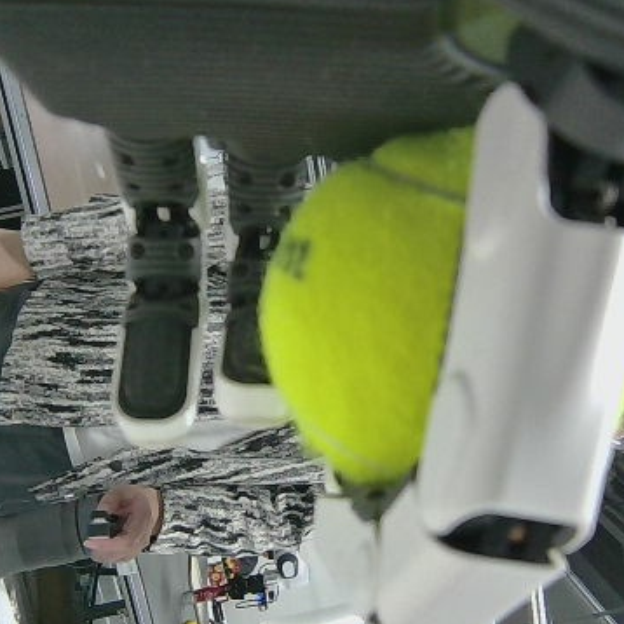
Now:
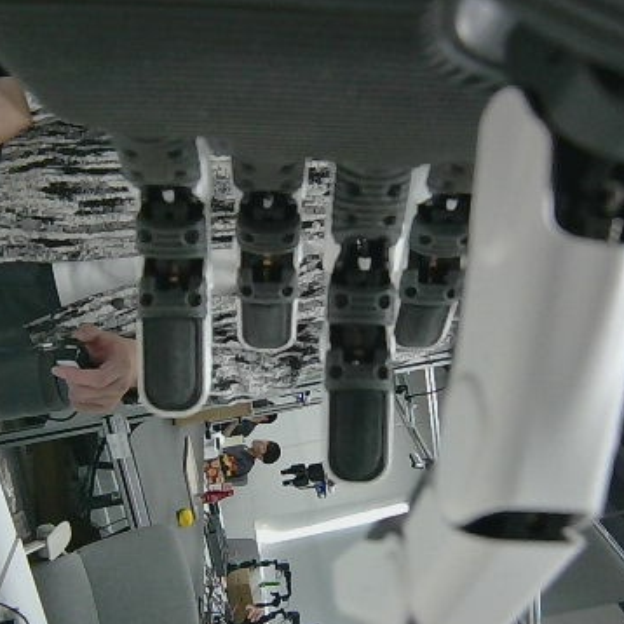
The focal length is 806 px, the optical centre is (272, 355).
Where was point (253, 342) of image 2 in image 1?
moved
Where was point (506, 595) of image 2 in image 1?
on the gripper
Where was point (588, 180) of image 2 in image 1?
on the gripper
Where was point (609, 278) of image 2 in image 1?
on the gripper
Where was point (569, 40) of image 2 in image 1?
on the gripper
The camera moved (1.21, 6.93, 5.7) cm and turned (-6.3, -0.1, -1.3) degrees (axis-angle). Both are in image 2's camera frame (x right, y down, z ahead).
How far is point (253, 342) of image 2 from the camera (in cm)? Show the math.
Match in image 1: it moved, so can't triangulate
Depth by eye ≈ 22.9 cm
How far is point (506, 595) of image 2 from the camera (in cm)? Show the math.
Match in image 1: it moves with the camera, so can't triangulate
Depth by eye ≈ 9.2 cm
